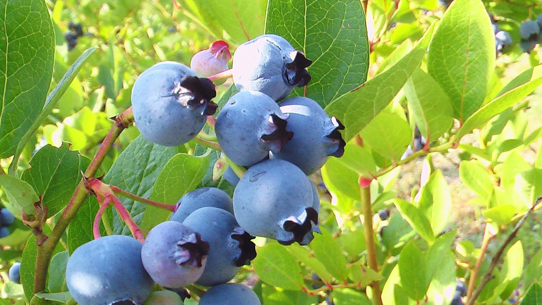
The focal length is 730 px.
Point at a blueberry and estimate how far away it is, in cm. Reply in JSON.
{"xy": [108, 272], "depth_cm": 11.7}
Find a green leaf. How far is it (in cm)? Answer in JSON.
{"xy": [53, 101], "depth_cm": 14.3}
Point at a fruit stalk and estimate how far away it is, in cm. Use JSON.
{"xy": [76, 201], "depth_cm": 13.7}
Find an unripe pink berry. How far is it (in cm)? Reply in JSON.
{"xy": [212, 60], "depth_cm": 14.2}
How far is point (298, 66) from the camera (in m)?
0.13
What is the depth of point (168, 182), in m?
0.15
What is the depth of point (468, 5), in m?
0.17
